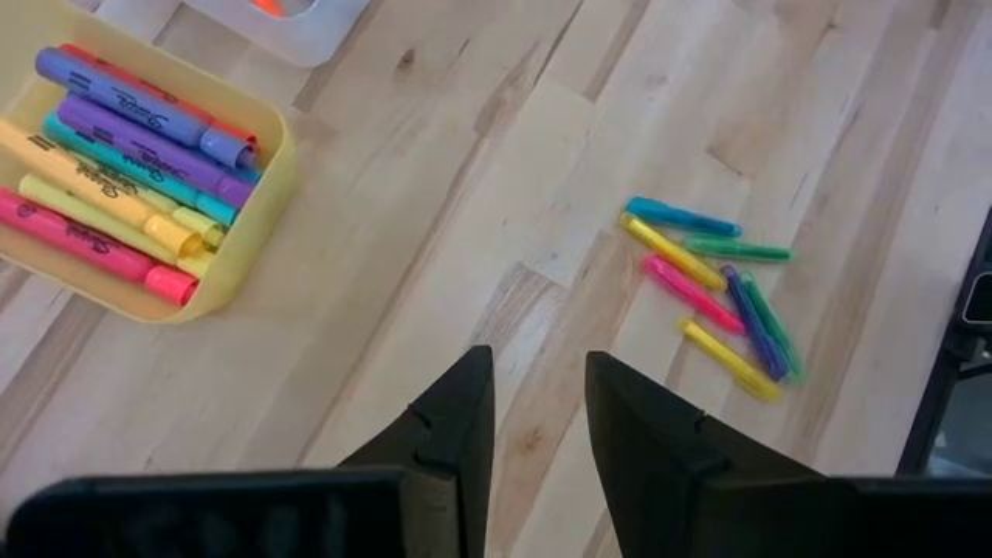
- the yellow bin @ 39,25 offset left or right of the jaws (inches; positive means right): -10.6
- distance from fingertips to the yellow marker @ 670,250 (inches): 10.3
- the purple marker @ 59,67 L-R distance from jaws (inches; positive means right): -9.9
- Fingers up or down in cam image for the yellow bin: up
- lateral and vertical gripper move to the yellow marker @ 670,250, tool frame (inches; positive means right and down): (4.2, 1.6)
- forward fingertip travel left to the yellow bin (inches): 8.5
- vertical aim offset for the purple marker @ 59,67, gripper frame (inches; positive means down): -2.9
